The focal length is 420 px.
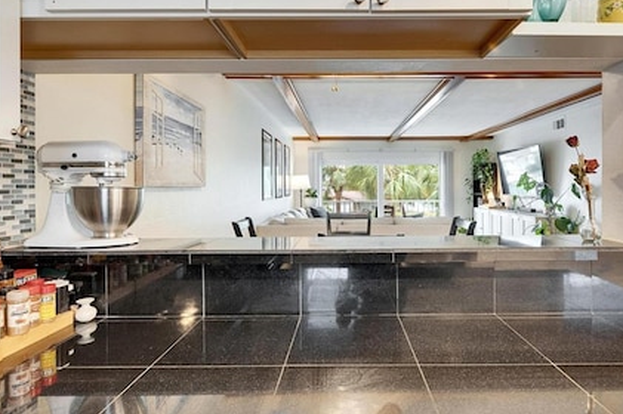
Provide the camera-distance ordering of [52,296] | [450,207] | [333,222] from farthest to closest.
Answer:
[450,207] → [333,222] → [52,296]

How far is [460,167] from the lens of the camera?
870 centimetres

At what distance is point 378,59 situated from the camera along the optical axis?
132 centimetres

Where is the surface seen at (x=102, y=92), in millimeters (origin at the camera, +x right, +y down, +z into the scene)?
(-941, -529, 1955)

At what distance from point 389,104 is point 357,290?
3.97 metres

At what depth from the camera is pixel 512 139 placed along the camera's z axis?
7.11 m

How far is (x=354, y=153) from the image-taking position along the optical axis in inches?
354

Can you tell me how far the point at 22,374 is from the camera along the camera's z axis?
1007 millimetres

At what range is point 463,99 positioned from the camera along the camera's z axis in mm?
4602

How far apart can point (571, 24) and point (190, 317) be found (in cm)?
140

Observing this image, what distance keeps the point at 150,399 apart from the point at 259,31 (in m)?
0.94

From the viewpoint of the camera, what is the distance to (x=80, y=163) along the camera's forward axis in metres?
1.31

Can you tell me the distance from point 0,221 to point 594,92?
487 cm

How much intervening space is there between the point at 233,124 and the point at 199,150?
3.63 feet

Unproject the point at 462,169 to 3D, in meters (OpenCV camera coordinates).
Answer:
(3.26, -0.82, 8.71)

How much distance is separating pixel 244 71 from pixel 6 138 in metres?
0.73

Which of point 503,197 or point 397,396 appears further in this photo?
point 503,197

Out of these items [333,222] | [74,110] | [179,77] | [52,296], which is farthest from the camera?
[333,222]

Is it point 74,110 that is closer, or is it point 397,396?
point 397,396

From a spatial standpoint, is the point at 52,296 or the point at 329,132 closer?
the point at 52,296

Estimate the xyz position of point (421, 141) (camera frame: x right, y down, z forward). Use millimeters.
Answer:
(2341, -1408, 8626)

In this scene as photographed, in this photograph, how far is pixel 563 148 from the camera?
17.3 feet

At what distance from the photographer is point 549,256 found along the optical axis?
4.14ft
